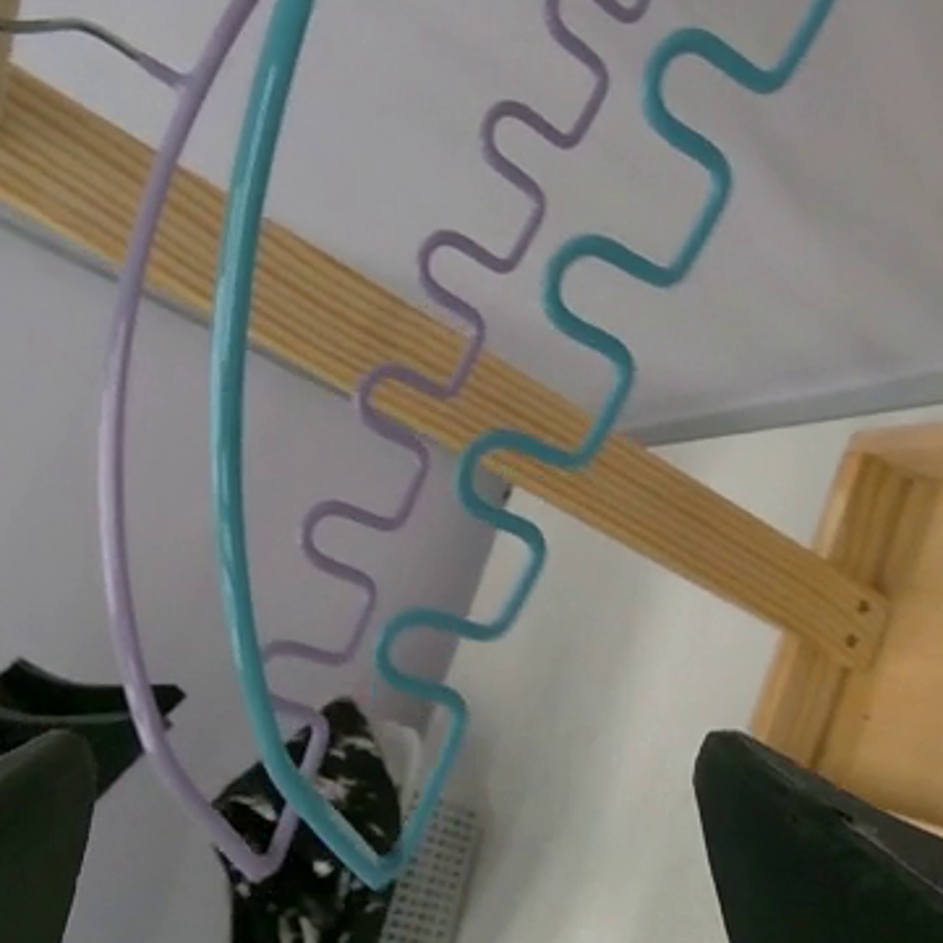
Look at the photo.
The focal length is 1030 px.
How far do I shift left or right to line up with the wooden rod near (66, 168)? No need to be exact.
Left by 0.13 m
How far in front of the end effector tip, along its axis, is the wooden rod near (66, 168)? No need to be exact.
~0.30 m
